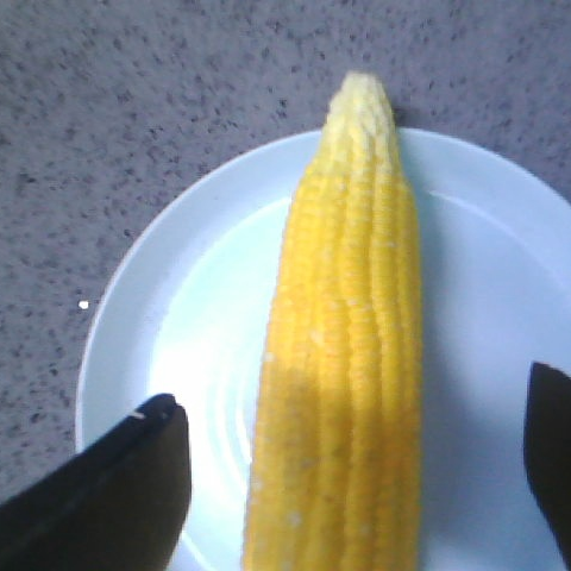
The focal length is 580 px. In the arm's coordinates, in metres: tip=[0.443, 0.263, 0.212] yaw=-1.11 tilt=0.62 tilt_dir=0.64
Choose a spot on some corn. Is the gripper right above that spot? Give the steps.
Corn: at (333, 499)
Spot straight below the gripper: (384, 429)
Offset right in the image ≈ -0.014 m
Offset up in the image ≈ -0.017 m
Image right, in the arm's axes = (cos(yaw), sin(yaw)) = (cos(-1.11), sin(-1.11)) = (0.445, -0.896)
Image up, in the arm's axes = (-sin(yaw), cos(yaw)) = (0.896, 0.445)
Move = offset right × image right + offset up × image up = -0.014 × (0.445, -0.896) + (-0.017) × (0.896, 0.445) = (-0.021, 0.005) m
Goal = tip + move = (0.443, 0.263) + (-0.021, 0.005) = (0.422, 0.268) m
Distance to move = √((-0.021)² + 0.005²) = 0.022 m
Lined up (within 0.02 m)? 0.022 ≥ 0.02, so no
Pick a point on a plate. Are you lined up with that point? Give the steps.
Plate: at (526, 286)
Spot straight below the gripper: (384, 429)
Offset right in the image ≈ 0.047 m
Offset up in the image ≈ 0.045 m
Image right, in the arm's axes = (cos(yaw), sin(yaw)) = (cos(-1.11), sin(-1.11)) = (0.445, -0.896)
Image up, in the arm's axes = (-sin(yaw), cos(yaw)) = (0.896, 0.445)
Move = offset right × image right + offset up × image up = 0.047 × (0.445, -0.896) + 0.045 × (0.896, 0.445) = (0.061, -0.022) m
Goal = tip + move = (0.443, 0.263) + (0.061, -0.022) = (0.504, 0.241) m
Distance to move = √(0.061² + (-0.022)²) = 0.065 m
Lined up (within 0.02 m)? 0.065 ≥ 0.02, so no
